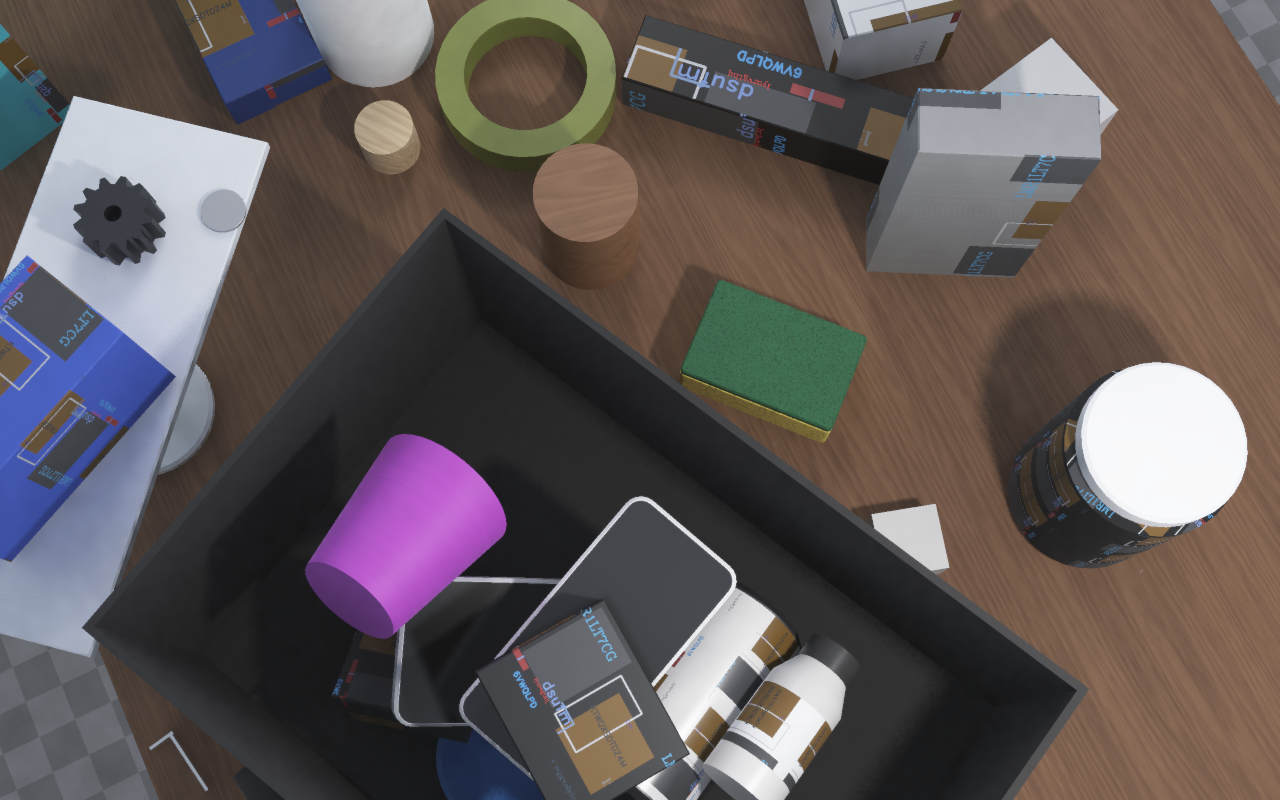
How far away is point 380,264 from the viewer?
89.4 cm

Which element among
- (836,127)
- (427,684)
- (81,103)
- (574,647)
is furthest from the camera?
(836,127)

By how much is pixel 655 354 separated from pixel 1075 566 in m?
0.273

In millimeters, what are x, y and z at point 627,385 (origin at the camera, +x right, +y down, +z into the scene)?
(-6, -8, 761)

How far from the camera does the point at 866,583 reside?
0.775 meters

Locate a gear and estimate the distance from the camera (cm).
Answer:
(119, 220), 76.1 cm

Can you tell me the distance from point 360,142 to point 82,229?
18.4 centimetres

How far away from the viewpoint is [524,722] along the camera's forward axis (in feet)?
2.252

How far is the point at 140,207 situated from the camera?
762 mm

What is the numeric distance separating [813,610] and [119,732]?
3.461ft

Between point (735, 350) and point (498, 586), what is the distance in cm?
19.8

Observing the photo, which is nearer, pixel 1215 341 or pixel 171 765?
pixel 171 765

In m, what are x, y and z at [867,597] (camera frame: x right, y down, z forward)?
(0.125, 0.108, 0.804)

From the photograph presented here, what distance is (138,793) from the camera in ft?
5.237

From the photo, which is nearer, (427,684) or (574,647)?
(574,647)

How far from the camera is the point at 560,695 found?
690 millimetres

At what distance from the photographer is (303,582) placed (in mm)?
843

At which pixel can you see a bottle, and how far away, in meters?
(784,723), 0.716 meters

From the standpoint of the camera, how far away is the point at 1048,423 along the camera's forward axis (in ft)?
2.631
